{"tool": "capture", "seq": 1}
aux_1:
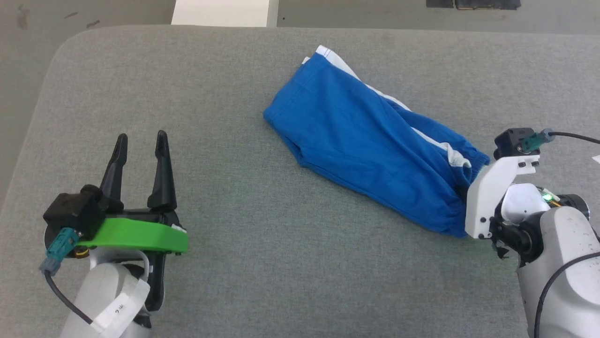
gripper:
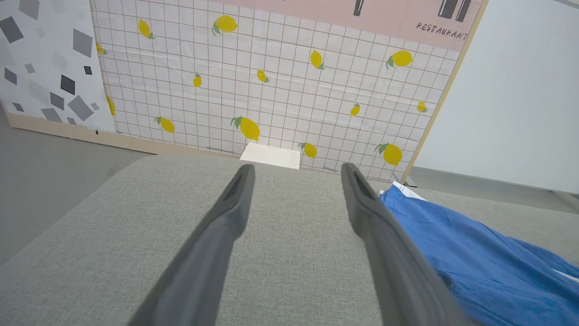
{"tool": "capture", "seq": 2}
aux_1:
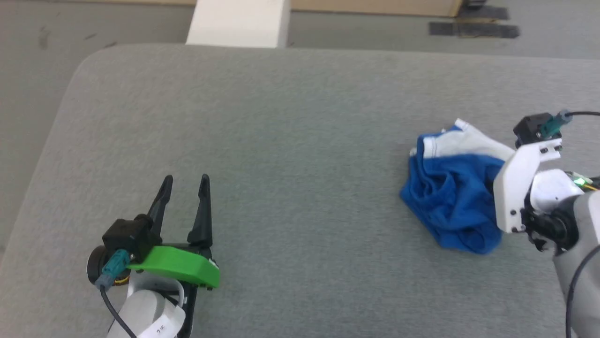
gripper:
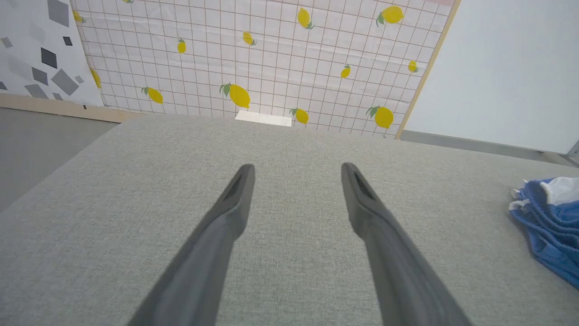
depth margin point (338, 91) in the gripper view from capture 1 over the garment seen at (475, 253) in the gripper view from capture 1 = 55.0 centimetres
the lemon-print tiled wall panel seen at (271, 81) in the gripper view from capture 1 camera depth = 80.3 centimetres
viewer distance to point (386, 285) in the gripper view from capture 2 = 7.3 centimetres
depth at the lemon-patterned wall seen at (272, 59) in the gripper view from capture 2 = 79.9 centimetres
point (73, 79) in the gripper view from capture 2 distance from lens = 86.3 centimetres
